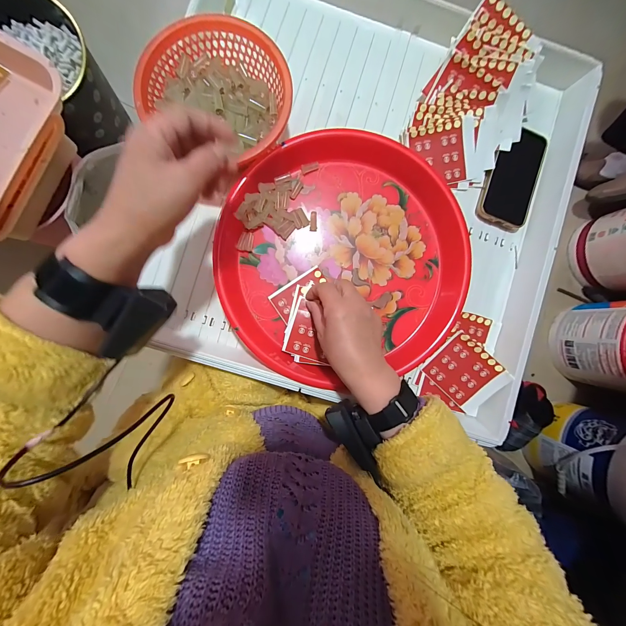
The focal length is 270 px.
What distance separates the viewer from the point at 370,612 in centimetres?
16.2

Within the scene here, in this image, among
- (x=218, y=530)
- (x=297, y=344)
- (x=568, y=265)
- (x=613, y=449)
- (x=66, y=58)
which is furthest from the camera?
(x=568, y=265)

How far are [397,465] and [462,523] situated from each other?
6.7 cm

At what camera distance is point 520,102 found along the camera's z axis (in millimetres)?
390

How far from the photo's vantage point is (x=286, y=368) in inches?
14.41

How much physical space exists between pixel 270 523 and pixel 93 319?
8.12 inches

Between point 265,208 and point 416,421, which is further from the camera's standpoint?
point 265,208

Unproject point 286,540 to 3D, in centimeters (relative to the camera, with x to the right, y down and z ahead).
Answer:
(-1.8, 15.1, 18.2)

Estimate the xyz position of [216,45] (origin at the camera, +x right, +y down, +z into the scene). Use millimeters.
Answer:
(-120, -336, 343)

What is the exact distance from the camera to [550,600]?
201 millimetres

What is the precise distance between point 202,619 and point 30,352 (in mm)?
199

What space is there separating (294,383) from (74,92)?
72.2 centimetres

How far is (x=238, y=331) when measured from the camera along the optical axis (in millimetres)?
344

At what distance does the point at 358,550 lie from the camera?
7.36 inches

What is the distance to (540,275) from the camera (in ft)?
1.264

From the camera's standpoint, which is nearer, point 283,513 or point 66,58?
point 283,513

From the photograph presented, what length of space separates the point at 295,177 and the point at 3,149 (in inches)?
18.58

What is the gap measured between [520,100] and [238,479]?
58.1 cm

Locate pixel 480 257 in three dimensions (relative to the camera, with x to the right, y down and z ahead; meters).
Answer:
(0.257, -0.086, 0.421)

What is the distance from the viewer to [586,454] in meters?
0.746

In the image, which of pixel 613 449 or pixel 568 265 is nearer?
pixel 613 449

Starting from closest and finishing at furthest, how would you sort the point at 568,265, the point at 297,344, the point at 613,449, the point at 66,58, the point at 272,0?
the point at 297,344
the point at 272,0
the point at 66,58
the point at 613,449
the point at 568,265

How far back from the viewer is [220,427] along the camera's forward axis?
0.976 feet
